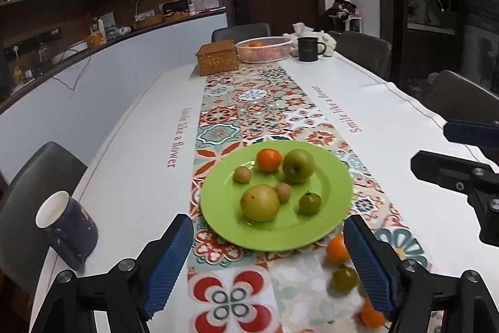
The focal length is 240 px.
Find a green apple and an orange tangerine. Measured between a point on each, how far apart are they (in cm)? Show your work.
Green apple: pixel (299, 165), depth ≈ 33.8 cm
Orange tangerine: pixel (269, 159), depth ≈ 36.7 cm
Difference across the image ≈ 4.3 cm
Depth difference = 36.7 - 33.8 = 2.9 cm
Total distance = √(difference across the image² + depth difference²) = √(4.3² + 2.9²) = 5.2 cm
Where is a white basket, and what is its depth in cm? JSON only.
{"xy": [264, 49], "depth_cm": 92.7}
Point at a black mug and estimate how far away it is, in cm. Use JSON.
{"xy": [310, 49], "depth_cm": 89.5}
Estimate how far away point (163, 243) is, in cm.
8.9
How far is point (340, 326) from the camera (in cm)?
18.9
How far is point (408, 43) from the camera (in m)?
1.701
